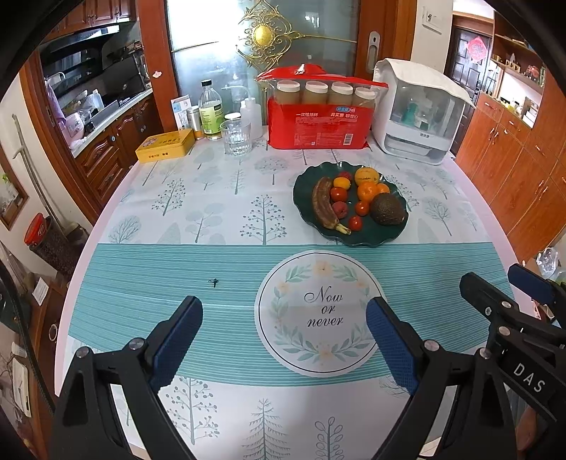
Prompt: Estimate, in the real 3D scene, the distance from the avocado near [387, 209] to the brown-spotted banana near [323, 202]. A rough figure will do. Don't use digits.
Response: Twelve centimetres.

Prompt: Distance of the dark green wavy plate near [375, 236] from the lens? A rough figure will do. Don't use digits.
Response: Thirty-six centimetres.

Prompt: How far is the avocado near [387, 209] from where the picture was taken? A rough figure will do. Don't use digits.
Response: Thirty-five centimetres.

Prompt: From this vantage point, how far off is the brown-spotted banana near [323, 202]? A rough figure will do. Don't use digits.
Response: Thirty-eight centimetres.

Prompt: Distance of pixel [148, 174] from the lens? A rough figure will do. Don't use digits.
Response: Fifty-two centimetres.

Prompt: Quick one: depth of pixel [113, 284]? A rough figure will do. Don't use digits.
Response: Thirty-two centimetres.

